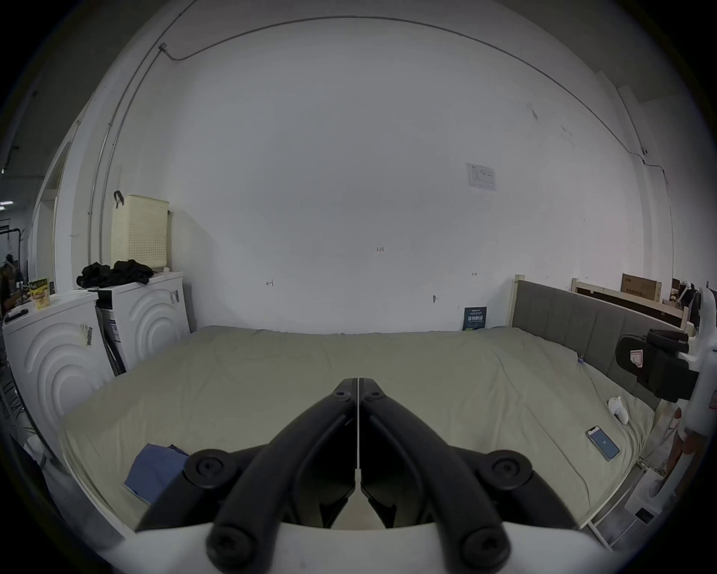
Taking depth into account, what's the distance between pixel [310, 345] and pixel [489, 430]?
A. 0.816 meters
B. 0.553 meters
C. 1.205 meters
A
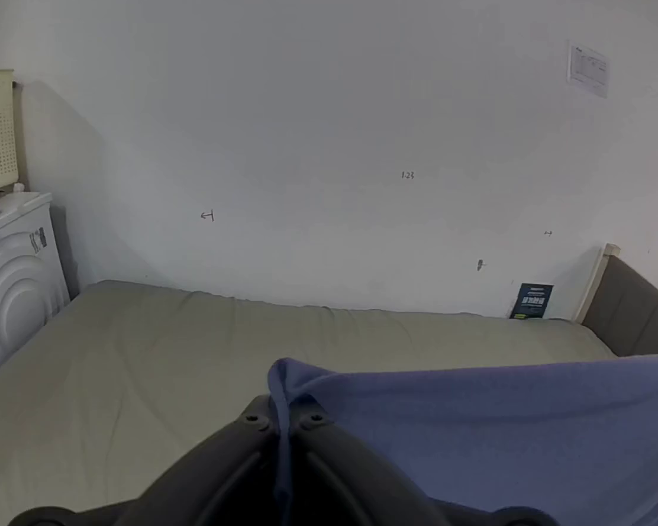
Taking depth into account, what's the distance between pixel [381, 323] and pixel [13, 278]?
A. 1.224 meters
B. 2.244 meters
A
